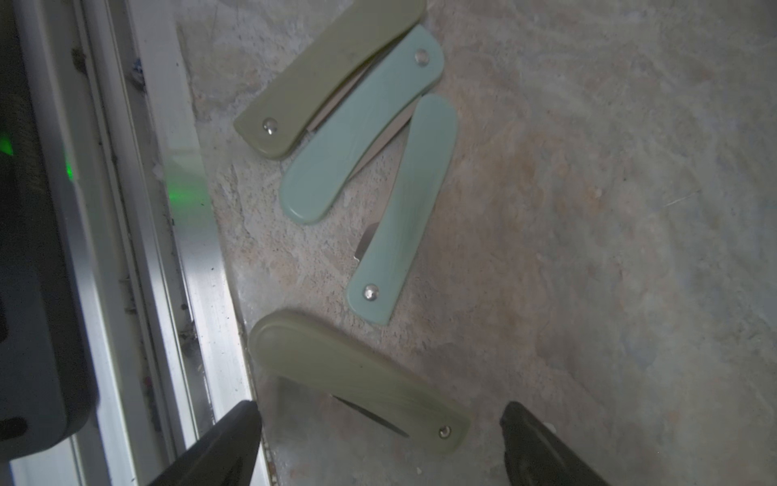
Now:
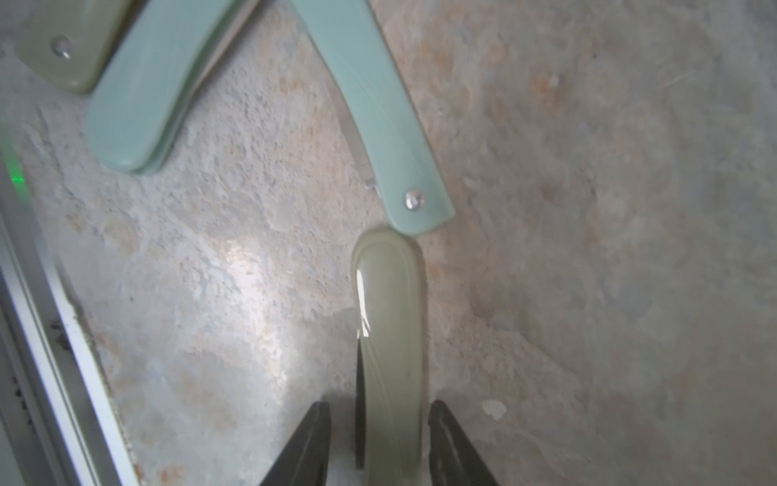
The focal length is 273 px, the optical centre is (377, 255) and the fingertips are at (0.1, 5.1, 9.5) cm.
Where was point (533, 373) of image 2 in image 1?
[575, 403]
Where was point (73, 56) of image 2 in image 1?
[276, 133]
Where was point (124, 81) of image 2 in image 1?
[311, 156]
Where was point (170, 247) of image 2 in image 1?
[320, 283]
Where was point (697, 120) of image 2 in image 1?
[686, 230]
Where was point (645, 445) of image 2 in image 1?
[649, 464]
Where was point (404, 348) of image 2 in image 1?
[487, 377]
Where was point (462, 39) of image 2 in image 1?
[541, 156]
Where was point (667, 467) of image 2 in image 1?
[663, 481]
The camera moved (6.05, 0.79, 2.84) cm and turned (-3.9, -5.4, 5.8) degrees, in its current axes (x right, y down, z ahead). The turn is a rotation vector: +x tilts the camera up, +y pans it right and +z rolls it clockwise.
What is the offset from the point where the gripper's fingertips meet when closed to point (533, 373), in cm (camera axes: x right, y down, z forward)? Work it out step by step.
Match in image 1: (575, 403)
Lens distortion: small
With the camera's turn undone = (575, 403) rotated by (3.9, 5.4, -5.8) degrees = (624, 368)
Shift in x = 624 - 533 = 91 px
Pixels from centre = 624 - 377 = 247 px
Depth = (focal length · move right - pixels from centre · move ahead) / shift = (273 · 6.05 - 247 · 2.84) / 91 = (1651.65 - 701.48) / 91 = 950.17 / 91 = 10.4 cm
Right of the camera ≈ 6.0 cm
Down from the camera ≈ 4.2 cm
From the fingertips = (right, down, depth) - fingertips = (6.0, 4.2, 10.4) - (0.1, 5.1, 9.5) = (5.9, -0.9, 0.9) cm
Would the fingertips close on that exact spot? no
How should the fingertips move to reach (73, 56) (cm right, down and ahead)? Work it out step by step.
Match in image 1: (276, 133)
Lens distortion: small
With the camera's turn undone = (276, 133) rotated by (3.9, 5.4, -5.8) degrees = (289, 124)
Shift in x = 289 - 73 = 216 px
Pixels from centre = 289 - 377 = -88 px
Depth = (focal length · move right - pixels from centre · move ahead) / shift = (273 · 6.05 - (-88) · 2.84) / 216 = (1651.65 - (-249.92)) / 216 = 1901.57 / 216 = 8.8 cm
Right of the camera ≈ -9.8 cm
Down from the camera ≈ -6.0 cm
From the fingertips = (right, down, depth) - fingertips = (-9.8, -6.0, 8.8) - (0.1, 5.1, 9.5) = (-9.9, -11.1, -0.7) cm
Would the fingertips close on that exact spot? no
